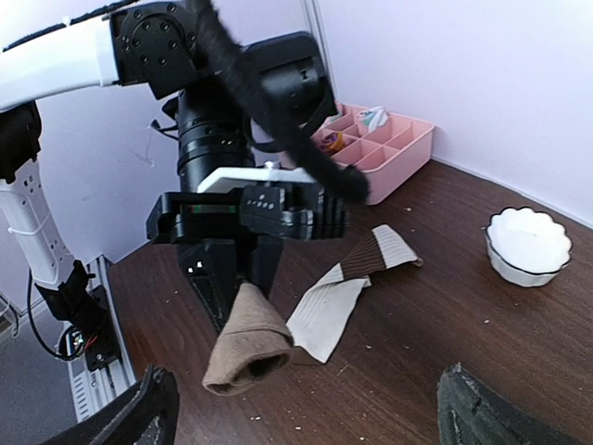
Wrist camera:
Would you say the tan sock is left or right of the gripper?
With respect to the fingers, the tan sock is located on the left.

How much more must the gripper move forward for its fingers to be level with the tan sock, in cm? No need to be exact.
The along-axis distance from the fingertips to the tan sock works out to 4 centimetres.

